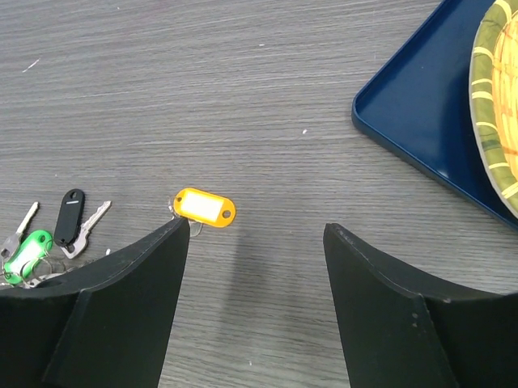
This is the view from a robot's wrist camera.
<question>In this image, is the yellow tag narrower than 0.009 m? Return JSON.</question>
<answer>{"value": false}</answer>
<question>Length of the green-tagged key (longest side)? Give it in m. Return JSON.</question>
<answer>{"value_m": 0.048}</answer>
